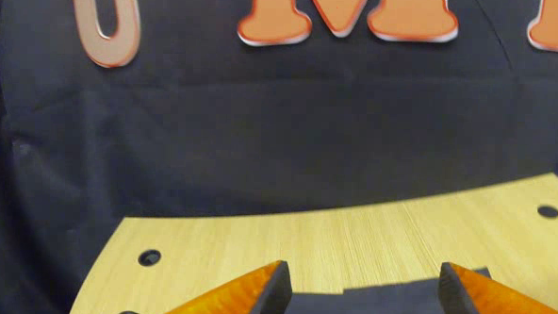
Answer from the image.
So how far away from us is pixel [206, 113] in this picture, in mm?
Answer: ~530 mm
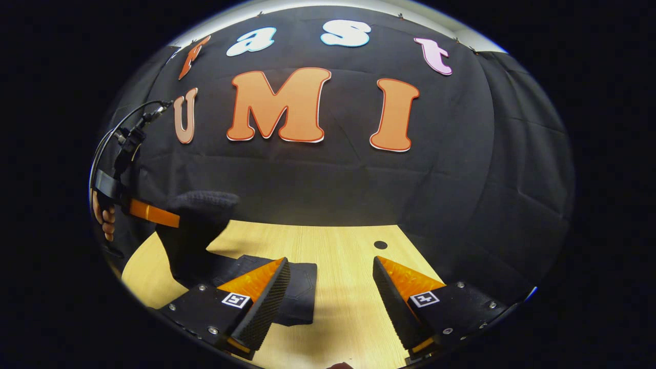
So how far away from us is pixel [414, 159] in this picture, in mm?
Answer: ~540 mm
